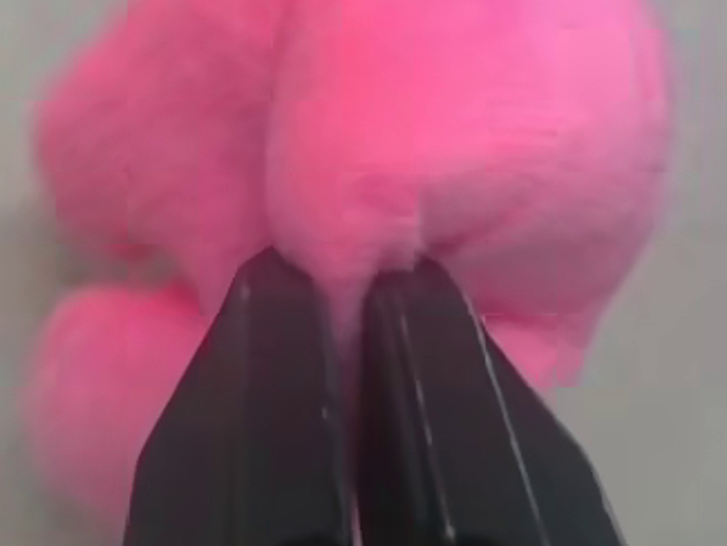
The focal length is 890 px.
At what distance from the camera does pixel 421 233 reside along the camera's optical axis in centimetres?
8.4

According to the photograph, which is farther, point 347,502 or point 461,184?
point 461,184

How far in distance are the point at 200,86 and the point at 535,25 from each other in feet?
0.124

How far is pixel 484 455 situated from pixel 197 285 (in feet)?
0.155

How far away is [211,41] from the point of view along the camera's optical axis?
0.099 m

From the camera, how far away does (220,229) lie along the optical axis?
9.9 centimetres

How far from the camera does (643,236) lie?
100 mm

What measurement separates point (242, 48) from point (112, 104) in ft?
0.064

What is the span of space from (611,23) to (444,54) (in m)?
0.021

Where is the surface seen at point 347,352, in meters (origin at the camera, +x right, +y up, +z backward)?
(-0.001, -0.007, -0.076)

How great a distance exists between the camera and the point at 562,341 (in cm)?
10.7

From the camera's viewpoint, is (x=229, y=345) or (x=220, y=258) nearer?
(x=229, y=345)

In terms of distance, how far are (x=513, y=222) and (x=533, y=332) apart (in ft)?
0.062

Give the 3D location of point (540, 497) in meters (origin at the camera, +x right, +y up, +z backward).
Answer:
(0.012, -0.015, -0.063)

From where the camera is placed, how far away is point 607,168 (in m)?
0.091

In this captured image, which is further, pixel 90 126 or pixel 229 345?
pixel 90 126

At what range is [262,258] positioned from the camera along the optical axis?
79 millimetres

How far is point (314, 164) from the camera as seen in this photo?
8.2 centimetres

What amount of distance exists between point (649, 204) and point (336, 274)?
0.039m

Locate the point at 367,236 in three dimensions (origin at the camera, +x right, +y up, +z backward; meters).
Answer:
(0.000, 0.003, -0.078)

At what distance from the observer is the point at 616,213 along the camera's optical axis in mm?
94
